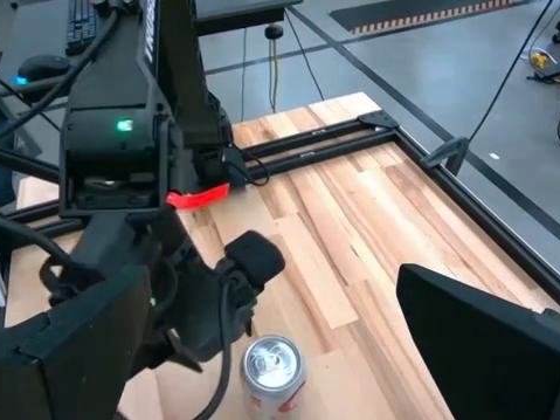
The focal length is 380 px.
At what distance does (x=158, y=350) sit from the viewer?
323mm

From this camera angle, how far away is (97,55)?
266 millimetres

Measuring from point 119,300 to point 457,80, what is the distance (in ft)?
9.882

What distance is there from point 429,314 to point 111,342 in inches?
2.91

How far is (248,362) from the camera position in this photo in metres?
0.346

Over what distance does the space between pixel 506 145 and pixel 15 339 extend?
2480mm

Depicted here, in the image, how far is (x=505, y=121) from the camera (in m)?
2.329

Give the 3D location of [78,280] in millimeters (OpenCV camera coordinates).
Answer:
(-117, 41, 209)

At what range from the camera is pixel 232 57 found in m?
2.836

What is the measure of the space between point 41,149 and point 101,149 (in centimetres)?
147.8

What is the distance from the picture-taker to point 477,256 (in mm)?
587

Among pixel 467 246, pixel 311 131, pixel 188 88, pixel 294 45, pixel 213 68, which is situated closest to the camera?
pixel 188 88

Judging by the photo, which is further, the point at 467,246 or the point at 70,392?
the point at 467,246

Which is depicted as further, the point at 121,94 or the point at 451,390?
the point at 121,94

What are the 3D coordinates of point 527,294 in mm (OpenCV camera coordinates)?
(334, 114, 545)

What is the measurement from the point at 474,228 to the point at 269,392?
0.444 m

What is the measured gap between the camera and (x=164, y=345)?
1.080 feet

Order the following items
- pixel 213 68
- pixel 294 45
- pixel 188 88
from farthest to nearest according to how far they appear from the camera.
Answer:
pixel 294 45 > pixel 213 68 > pixel 188 88

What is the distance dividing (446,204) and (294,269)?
287 mm

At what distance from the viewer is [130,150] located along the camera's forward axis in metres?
0.244

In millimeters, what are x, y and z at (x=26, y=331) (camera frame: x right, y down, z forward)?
(-45, 21, 62)

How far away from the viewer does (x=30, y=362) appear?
5.3cm

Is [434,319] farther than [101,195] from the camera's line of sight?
No
